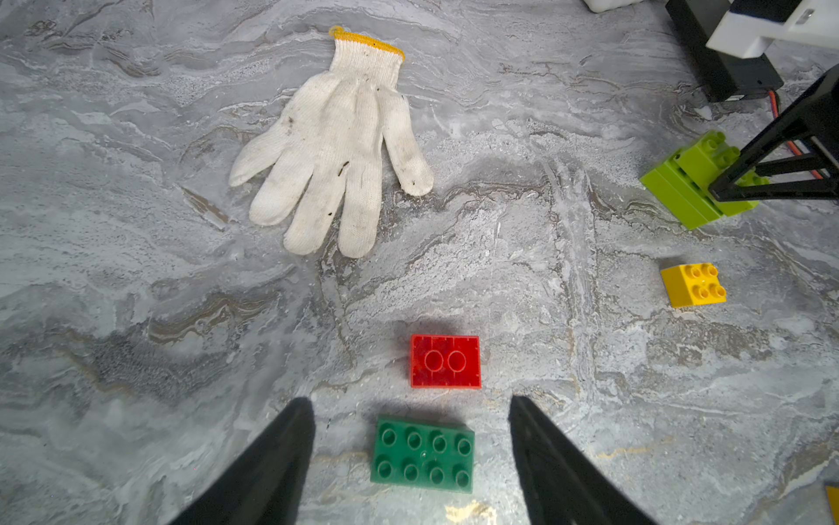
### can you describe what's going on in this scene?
a marbled grey surface has a white work glove and some toy building bricks in red, green, yellow and lime spread over it. two dark gripper fingers reach in from the bottom edge. at the upper right, another black gripper-like frame is by the lime bricks, next to a black box with wires.

### Estimate how much forward motion is left before the fingertips draw level with the red brick seen at x=445, y=362. Give it in cm. Format: JSON
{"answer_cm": 8.4}

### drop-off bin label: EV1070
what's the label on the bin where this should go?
EV1070

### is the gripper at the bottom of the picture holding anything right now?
no, nothing between its fingers

### Please tell me how far I should go up or down in the gripper's frame to center on the white glove seen at x=336, y=145. Give it in cm. Format: JSON Count down as positive.
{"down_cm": -4.8}

### State the distance between the gripper fingertips and the dark green brick seen at x=423, y=454. Give it in cm. Format: JSON
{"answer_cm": 11.3}

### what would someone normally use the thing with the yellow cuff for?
protecting a hand while working

